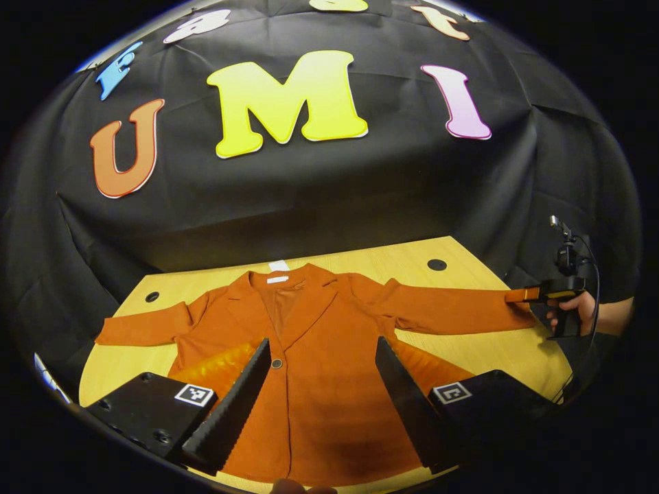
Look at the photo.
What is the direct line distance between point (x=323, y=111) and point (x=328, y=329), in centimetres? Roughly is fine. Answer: 49 centimetres
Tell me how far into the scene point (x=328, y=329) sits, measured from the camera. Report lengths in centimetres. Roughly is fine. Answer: 37 centimetres
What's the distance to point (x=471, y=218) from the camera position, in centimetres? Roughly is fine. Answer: 56 centimetres
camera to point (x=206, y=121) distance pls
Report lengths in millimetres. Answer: 361 millimetres
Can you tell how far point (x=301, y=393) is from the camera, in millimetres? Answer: 238 millimetres
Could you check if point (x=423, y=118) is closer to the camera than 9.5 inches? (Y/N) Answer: N
